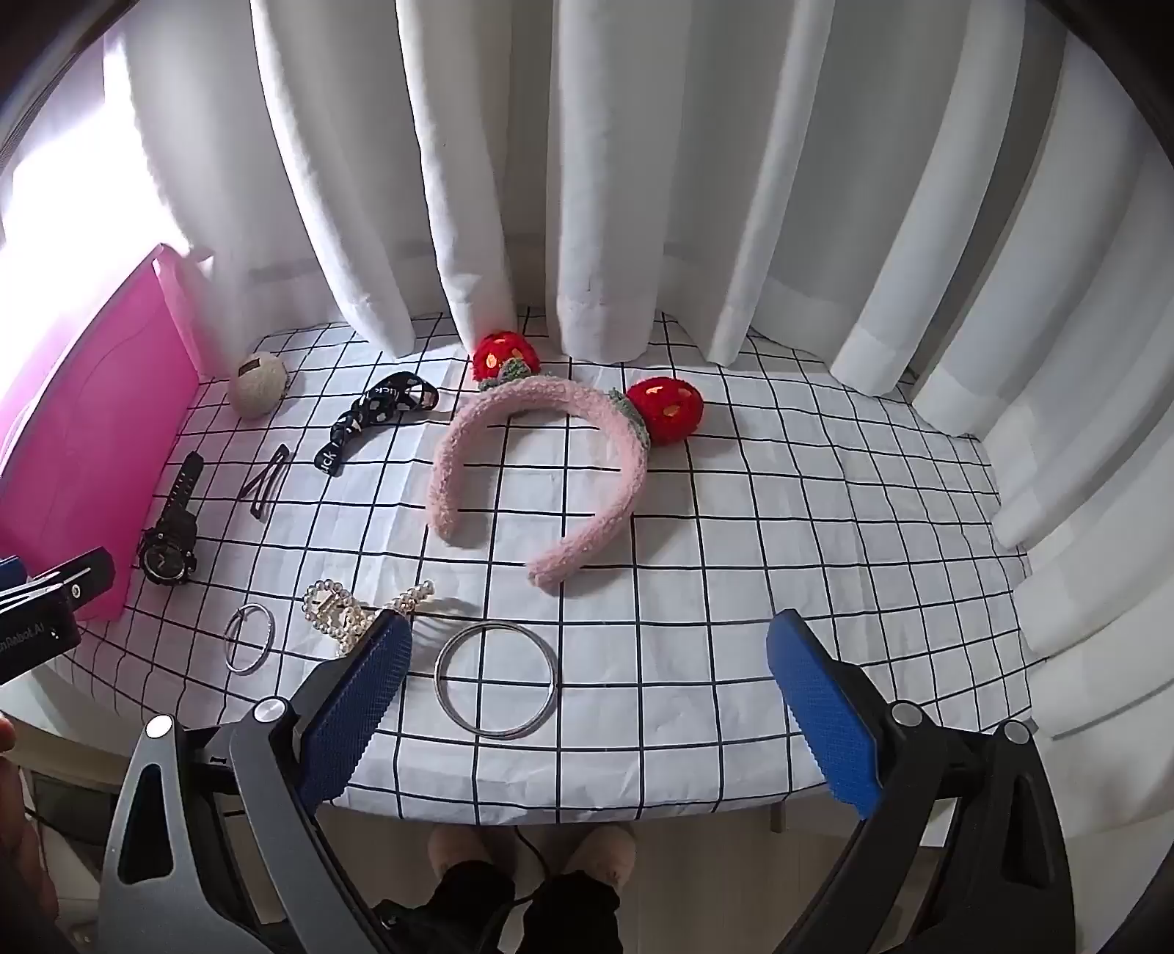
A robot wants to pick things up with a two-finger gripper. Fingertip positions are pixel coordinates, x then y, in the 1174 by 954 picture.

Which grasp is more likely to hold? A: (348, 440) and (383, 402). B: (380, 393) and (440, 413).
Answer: B

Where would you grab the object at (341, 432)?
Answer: [[352, 396], [383, 439]]

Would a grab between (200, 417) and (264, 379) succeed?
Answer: No

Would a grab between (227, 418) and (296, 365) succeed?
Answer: Yes

